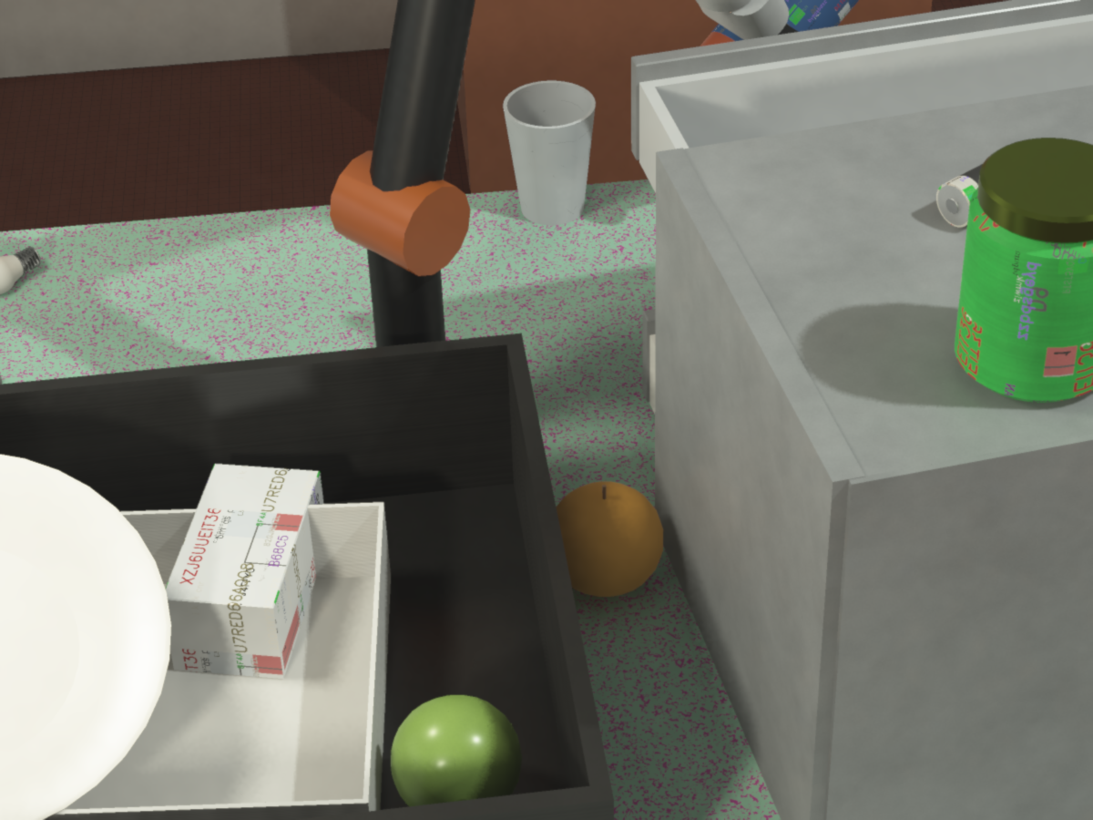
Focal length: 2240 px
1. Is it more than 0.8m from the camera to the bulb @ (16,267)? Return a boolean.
True
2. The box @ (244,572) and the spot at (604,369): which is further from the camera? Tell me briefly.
Probably the spot at (604,369).
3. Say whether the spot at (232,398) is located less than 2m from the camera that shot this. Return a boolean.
True
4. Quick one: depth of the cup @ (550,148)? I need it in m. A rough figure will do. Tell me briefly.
1.7m, roughly.
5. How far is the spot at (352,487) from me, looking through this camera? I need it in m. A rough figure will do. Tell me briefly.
I'd say 1.5m.
